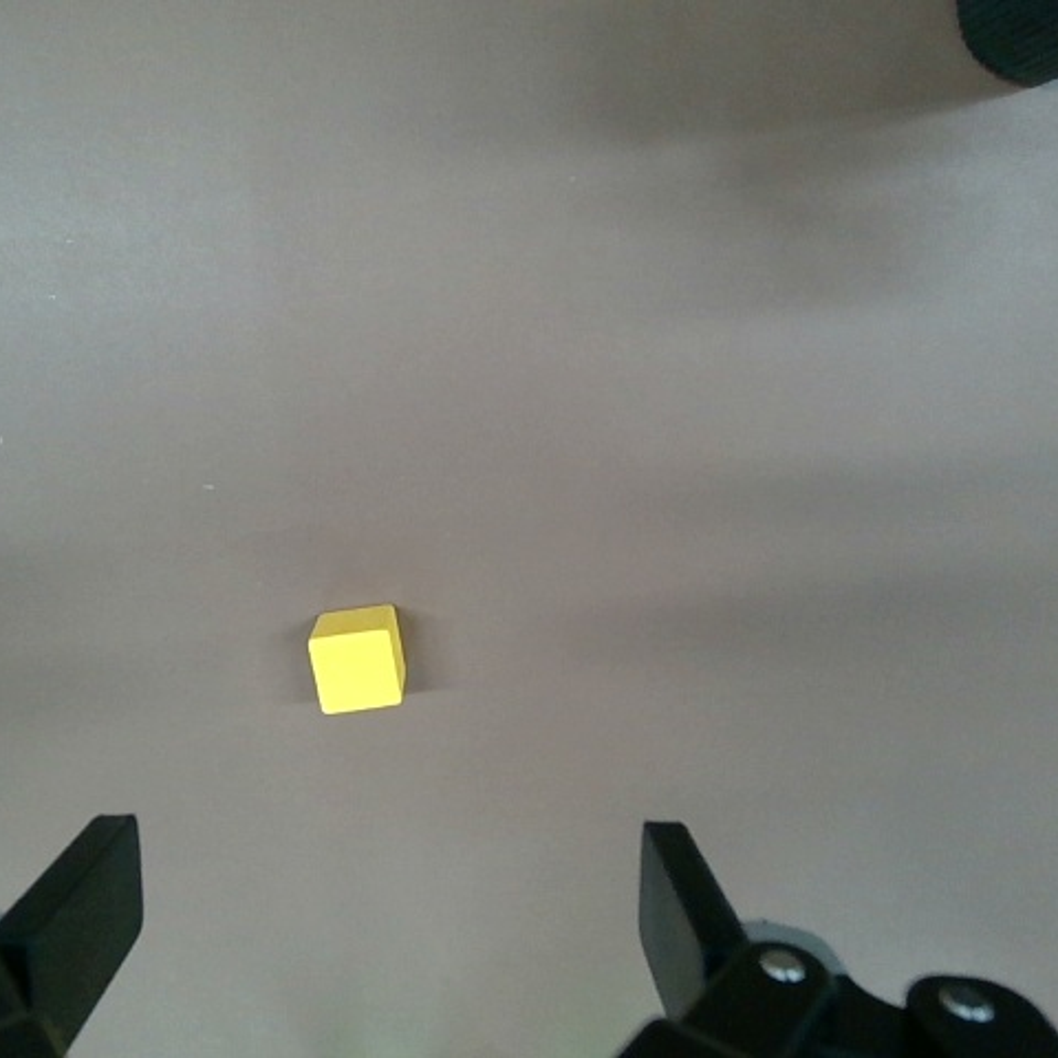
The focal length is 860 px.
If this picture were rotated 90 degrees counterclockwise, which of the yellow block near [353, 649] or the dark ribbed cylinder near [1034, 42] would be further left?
the dark ribbed cylinder
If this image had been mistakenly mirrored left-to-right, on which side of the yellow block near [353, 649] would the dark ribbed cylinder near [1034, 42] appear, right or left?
left
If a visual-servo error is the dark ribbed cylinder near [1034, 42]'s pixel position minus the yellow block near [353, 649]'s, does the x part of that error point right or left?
right
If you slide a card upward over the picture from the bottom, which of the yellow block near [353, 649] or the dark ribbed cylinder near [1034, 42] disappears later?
the dark ribbed cylinder
